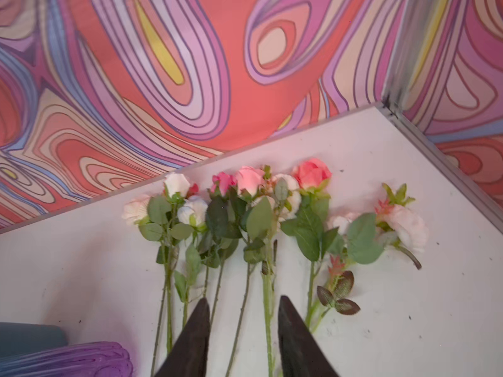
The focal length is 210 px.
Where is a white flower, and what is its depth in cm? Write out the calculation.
Location: (404, 220)
Endpoints: (398, 236), (421, 218)
Apparent span = √((421 − 398)² + (236 − 218)²) = 29 px
Actual span ≈ 3.8 cm
Depth = focal length × actual span / apparent span = 210 × 3.8 / 29 = 27.5 cm
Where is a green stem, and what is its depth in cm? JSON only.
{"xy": [251, 267], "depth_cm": 35.9}
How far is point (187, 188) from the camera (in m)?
0.43
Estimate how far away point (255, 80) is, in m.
0.45
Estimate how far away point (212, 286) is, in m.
0.36
